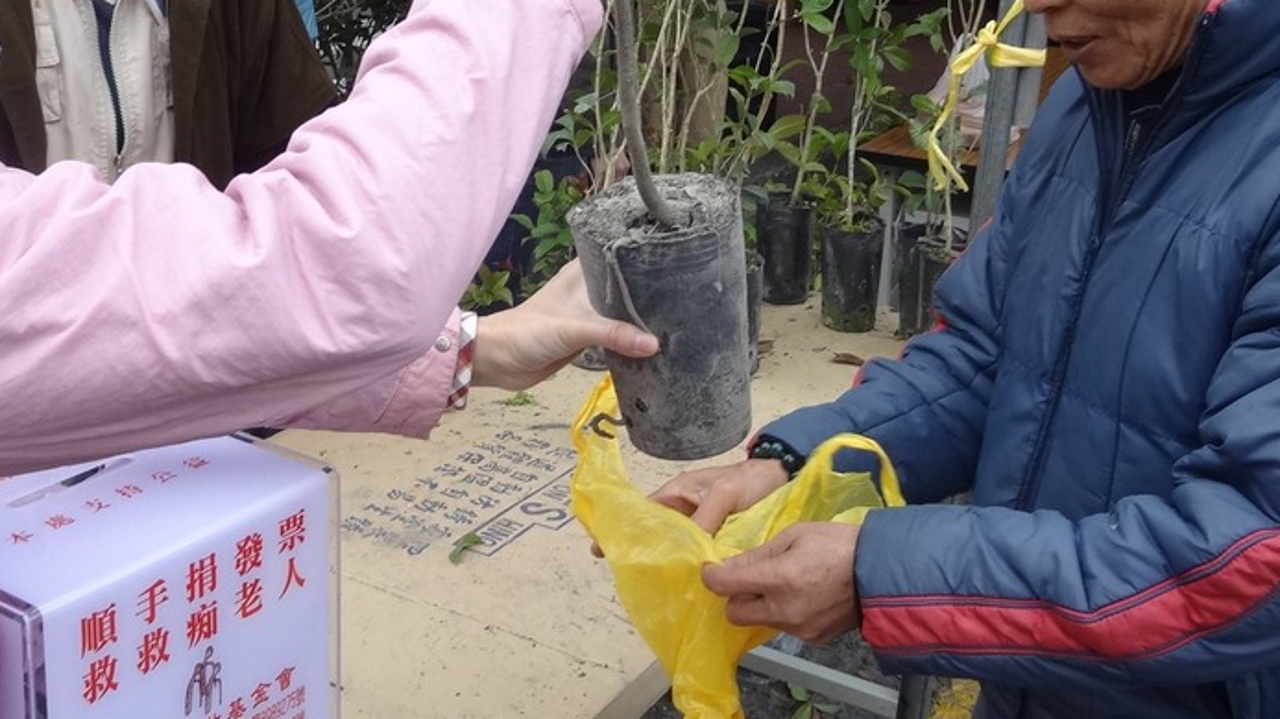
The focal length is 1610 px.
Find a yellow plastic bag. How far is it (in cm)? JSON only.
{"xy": [702, 618], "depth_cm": 89.6}
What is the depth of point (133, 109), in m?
1.210
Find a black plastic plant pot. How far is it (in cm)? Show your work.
Position in the image: (673, 311)
Opposite edges: (660, 178), (699, 457)
Span in pixels = sqrt((699 - 660)^2 + (457 - 178)^2) = 282 px
True span: about 16.1 cm
Depth = focal length * true span / span in pixels = 1610 * 16.1 / 282 = 91.9 cm
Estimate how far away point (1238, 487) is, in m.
0.752
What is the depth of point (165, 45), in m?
1.226
